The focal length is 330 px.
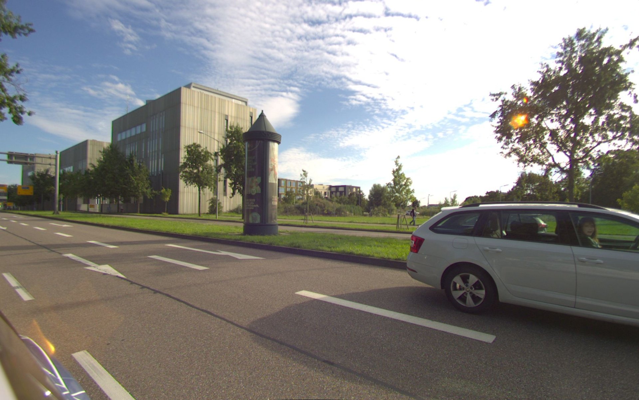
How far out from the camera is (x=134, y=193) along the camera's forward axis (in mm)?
56095

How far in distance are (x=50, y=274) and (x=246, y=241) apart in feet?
18.5

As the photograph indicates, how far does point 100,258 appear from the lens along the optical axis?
30.5ft

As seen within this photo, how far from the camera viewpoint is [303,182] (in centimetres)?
3072

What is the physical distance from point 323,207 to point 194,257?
202 feet

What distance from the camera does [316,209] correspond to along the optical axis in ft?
229

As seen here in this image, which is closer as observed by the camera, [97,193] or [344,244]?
[344,244]

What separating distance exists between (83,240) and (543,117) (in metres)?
22.8

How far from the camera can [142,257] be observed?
9.33m

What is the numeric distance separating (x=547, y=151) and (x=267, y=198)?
1584 cm

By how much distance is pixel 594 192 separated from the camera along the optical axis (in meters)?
75.8

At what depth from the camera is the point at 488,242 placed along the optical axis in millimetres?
4312

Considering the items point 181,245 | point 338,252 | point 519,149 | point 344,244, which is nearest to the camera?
point 338,252

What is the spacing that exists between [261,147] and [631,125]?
18962 millimetres

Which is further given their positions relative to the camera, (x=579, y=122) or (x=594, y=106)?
(x=579, y=122)

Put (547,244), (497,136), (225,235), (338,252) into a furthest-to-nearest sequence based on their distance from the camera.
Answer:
(497,136), (225,235), (338,252), (547,244)

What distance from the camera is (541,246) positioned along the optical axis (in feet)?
12.9

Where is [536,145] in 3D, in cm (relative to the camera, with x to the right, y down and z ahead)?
(1330, -312, 1990)

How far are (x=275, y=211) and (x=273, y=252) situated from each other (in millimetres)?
4600

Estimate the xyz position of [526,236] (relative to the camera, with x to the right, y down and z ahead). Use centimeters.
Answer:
(295, 51, 461)

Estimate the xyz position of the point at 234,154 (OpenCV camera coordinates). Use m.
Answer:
(-8.30, -4.45, 34.60)

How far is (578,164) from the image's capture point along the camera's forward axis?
64.0 ft

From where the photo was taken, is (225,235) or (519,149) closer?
(225,235)
